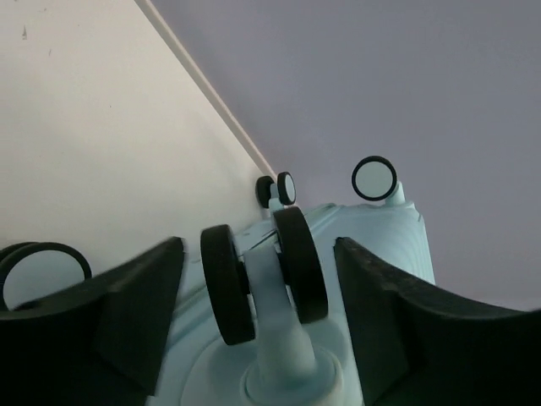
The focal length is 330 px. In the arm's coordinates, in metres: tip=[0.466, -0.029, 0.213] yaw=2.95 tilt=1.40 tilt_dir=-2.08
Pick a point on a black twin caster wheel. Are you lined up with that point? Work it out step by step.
Black twin caster wheel: at (226, 277)
Spot straight below the gripper: (55, 258)
Offset right in the image ≈ -0.032 m, ignoring height (the point only appears right of the landing spot because of the viewpoint)
Offset up in the image ≈ -0.023 m
Image right, in the arm's axes = (cos(yaw), sin(yaw)) = (cos(2.95), sin(2.95)) = (-0.982, 0.190)
Image up, in the arm's axes = (-sin(yaw), cos(yaw)) = (-0.190, -0.982)
Move = offset right · image right + offset up · image up = -0.032 · (-0.982, 0.190) + (-0.023) · (-0.190, -0.982) = (0.036, 0.017) m
Goal = tip + move = (0.466, -0.029) + (0.036, 0.017) = (0.502, -0.012) m
Length of the move = √(0.036² + 0.017²) = 0.040 m
Lined up (within 0.02 m)? 0.040 ≥ 0.02, so no
